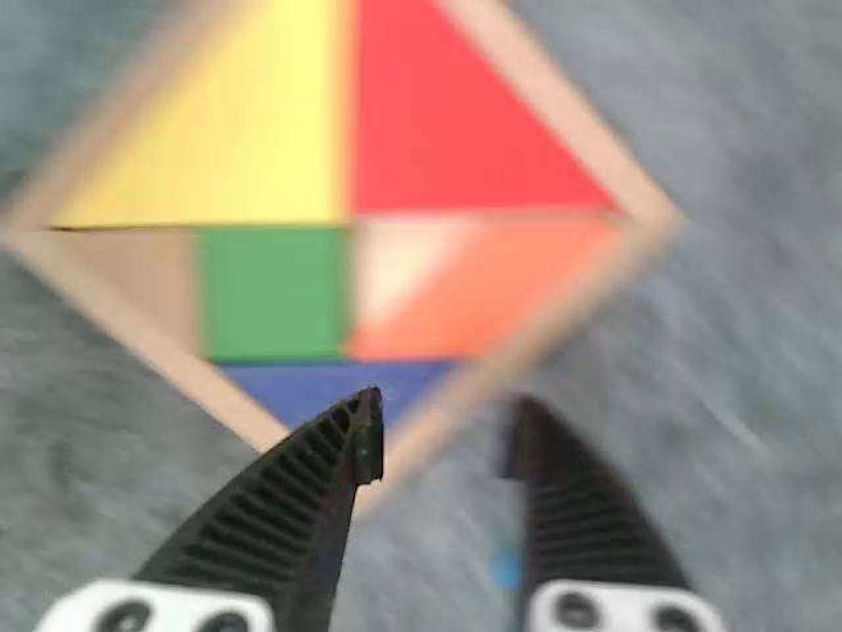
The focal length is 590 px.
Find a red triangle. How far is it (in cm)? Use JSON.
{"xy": [449, 138], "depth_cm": 14.4}
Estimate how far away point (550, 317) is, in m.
0.16
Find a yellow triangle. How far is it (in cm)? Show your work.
Position in the image: (234, 144)
Edges: (201, 42), (201, 224)
Span in the image = 224 - 42 = 182 px
Real span ≈ 4.1 cm
Distance = focal length * real span / span in the image = 590 * 4.1 / 182 = 13.3 cm
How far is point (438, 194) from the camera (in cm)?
14.7
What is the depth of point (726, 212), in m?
0.16
